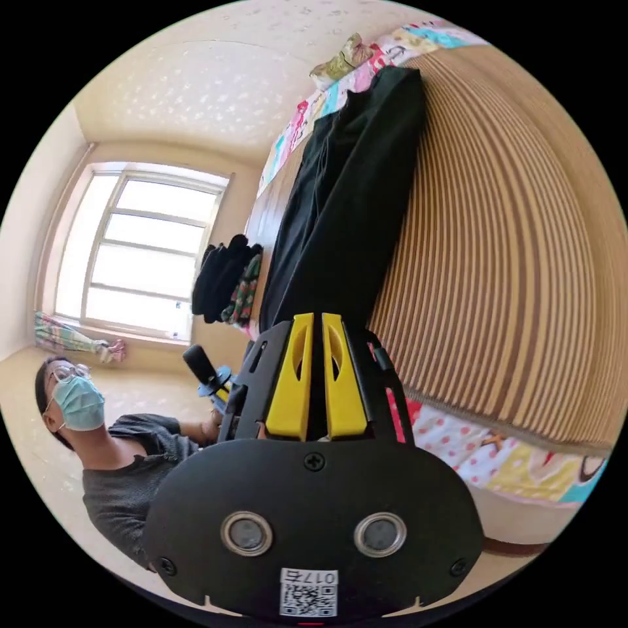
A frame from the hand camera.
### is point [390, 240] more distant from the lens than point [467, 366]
yes

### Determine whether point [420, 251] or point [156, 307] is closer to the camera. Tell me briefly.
Point [420, 251] is closer.

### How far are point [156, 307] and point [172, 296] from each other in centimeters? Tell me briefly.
Around 19.5 cm.

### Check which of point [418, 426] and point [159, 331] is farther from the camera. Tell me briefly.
It would be point [159, 331].

